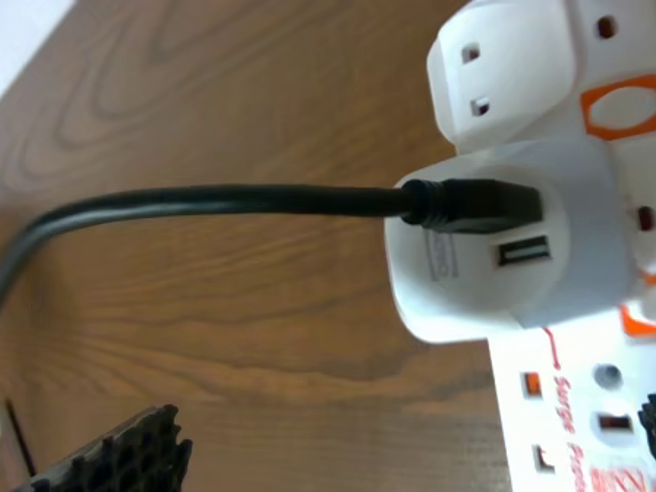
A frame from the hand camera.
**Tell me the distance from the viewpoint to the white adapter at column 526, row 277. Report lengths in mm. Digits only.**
110

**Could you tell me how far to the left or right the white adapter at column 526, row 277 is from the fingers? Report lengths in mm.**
30 to the right

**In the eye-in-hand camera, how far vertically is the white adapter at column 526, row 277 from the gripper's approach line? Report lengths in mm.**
22 up

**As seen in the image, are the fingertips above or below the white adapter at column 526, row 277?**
below

